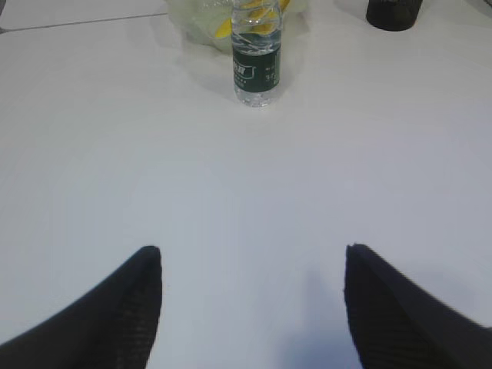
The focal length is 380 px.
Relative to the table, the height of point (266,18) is 122 mm.
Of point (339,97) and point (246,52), point (339,97) is lower.
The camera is 341 mm above the table.
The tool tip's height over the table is 227 mm.
